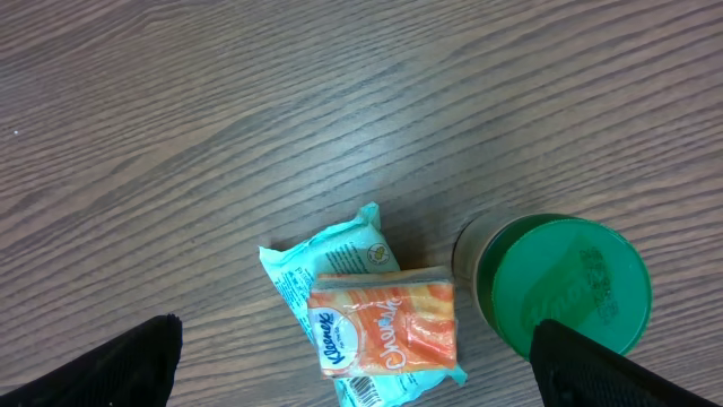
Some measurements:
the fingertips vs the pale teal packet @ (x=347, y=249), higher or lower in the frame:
Lower
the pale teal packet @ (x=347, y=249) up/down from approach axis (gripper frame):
Down by 4.0 cm
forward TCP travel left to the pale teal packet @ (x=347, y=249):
10.6 cm
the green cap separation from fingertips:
10.6 cm
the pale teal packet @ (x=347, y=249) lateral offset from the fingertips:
Left by 0.7 cm
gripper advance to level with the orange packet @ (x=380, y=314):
7.5 cm
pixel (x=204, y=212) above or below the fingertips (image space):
Above
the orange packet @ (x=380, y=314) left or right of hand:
Right
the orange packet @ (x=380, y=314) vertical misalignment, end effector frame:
Down by 5.9 cm
